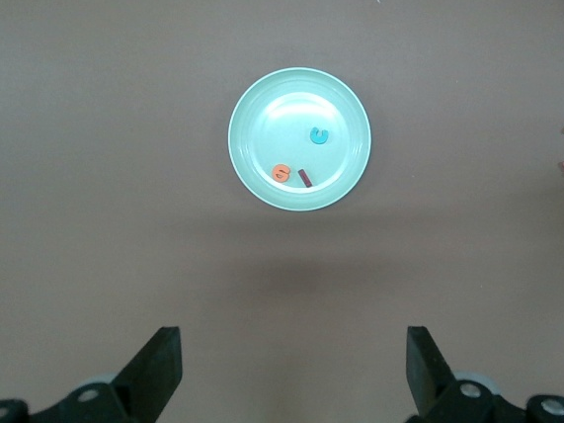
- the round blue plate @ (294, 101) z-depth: 540 mm
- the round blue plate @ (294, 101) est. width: 198 mm
